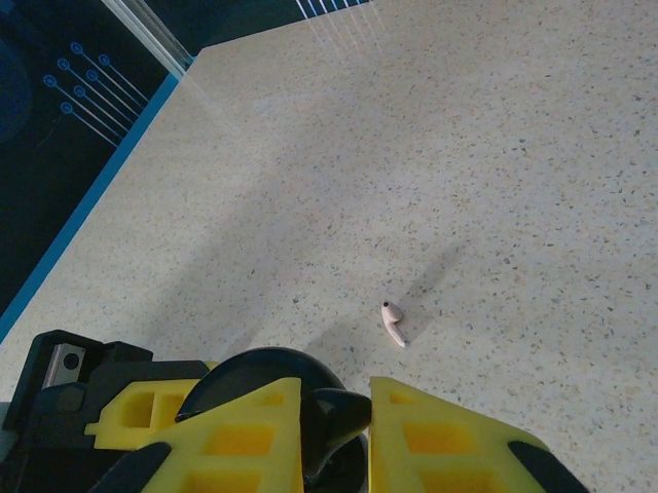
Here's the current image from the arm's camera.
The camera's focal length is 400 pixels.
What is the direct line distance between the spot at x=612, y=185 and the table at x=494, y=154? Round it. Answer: 0.09 metres
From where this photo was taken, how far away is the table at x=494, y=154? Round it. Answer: 0.32 metres
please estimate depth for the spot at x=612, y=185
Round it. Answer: 0.26 metres
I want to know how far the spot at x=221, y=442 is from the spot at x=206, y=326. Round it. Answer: 0.32 metres
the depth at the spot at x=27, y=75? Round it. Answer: 0.61 metres
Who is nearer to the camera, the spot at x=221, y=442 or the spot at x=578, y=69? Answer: The spot at x=221, y=442
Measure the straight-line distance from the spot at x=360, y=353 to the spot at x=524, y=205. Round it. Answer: 0.16 metres
